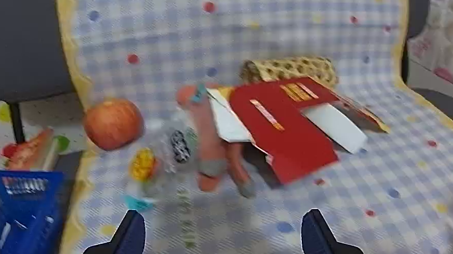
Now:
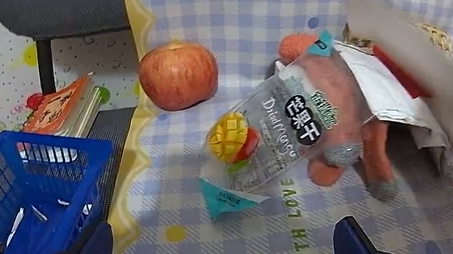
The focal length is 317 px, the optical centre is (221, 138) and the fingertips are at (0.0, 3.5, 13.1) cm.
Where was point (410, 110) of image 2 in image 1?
[249, 133]
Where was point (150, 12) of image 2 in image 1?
[89, 78]
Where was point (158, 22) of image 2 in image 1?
[95, 85]
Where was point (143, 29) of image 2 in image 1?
[85, 91]
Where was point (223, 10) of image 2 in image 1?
[141, 72]
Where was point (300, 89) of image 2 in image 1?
[181, 127]
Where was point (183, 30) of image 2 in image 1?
[114, 89]
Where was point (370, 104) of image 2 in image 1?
[219, 132]
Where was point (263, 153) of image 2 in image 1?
[160, 172]
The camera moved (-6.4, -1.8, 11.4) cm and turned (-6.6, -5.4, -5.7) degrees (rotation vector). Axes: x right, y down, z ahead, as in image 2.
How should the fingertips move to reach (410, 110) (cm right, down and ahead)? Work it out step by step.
Match in image 1: (249, 133)
Lens distortion: too large to triangulate
Estimated depth ≈ 18.4 cm
Right of the camera ≈ 12.6 cm
Down from the camera ≈ -1.9 cm
Offset = (right, down, depth) - fingertips = (12.6, -1.9, 18.4) - (0.0, 3.5, 13.1) = (12.6, -5.4, 5.3) cm
If I closed now, would that point be between the fingertips? no
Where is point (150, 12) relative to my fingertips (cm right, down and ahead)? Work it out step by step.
Match in image 1: (89, 78)
Lens distortion: too large to triangulate
Estimated depth ≈ 31.3 cm
Right of the camera ≈ -7.6 cm
Down from the camera ≈ -13.5 cm
Offset = (right, down, depth) - fingertips = (-7.6, -13.5, 31.3) - (0.0, 3.5, 13.1) = (-7.6, -17.0, 18.2) cm
If I closed now, would that point be between the fingertips? no
